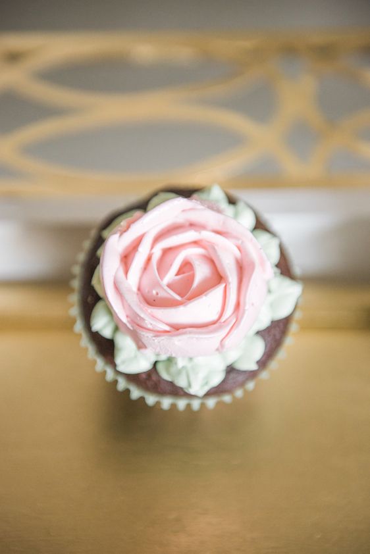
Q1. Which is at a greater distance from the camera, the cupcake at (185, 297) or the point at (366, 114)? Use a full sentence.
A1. Of the cupcake at (185, 297) and the point at (366, 114), the one sitting further away is the point at (366, 114).

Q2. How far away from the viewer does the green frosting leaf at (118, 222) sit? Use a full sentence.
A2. The camera is separated from the green frosting leaf at (118, 222) by 25.7 centimeters.

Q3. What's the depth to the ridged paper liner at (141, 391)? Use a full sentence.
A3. The ridged paper liner at (141, 391) sits 26.1 centimeters from the camera.

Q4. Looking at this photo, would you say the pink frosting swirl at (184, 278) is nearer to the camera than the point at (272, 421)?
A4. yep

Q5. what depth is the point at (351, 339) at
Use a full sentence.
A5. Relative to the camera, the point at (351, 339) sits at a depth of 29.7 centimeters.

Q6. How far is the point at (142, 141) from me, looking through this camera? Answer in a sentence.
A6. The camera's distance to the point at (142, 141) comes out to 33.8 centimeters.

